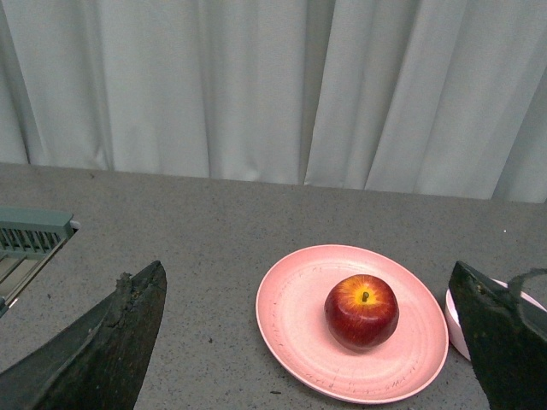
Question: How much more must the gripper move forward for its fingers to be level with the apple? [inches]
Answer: 7.1

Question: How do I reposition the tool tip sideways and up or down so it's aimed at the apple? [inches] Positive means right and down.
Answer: [3.3, 7.9]

